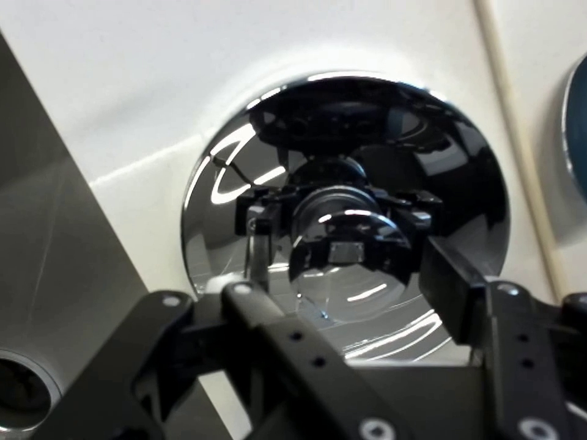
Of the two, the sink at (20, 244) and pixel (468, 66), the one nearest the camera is pixel (468, 66).
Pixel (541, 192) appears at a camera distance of 0.189 m.
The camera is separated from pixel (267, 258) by 0.147 m.
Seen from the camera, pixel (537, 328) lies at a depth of 0.103 m.
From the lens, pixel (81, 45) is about 0.165 m away.
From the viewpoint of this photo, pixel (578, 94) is 0.163 m away.
